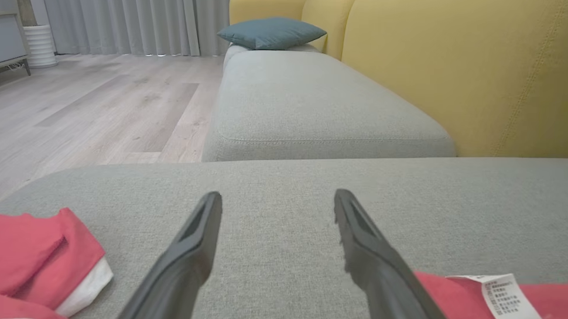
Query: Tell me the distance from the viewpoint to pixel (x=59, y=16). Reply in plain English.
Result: The estimated depth of pixel (x=59, y=16) from the camera is 313 cm.
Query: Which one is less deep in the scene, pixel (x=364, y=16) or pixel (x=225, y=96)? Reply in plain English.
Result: Comparing pixel (x=364, y=16) and pixel (x=225, y=96), the smaller distance from the camera belongs to pixel (x=225, y=96).
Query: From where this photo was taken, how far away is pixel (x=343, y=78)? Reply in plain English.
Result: From where the picture was taken, pixel (x=343, y=78) is about 96 cm away.
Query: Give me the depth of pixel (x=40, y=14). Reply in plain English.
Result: The camera is separated from pixel (x=40, y=14) by 295 cm.
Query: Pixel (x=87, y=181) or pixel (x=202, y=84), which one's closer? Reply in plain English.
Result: When pixel (x=202, y=84) and pixel (x=87, y=181) are compared by distance to the camera, the closer is pixel (x=87, y=181).
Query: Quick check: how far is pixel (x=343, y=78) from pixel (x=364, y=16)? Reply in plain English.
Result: The direct distance between pixel (x=343, y=78) and pixel (x=364, y=16) works out to 49 cm.
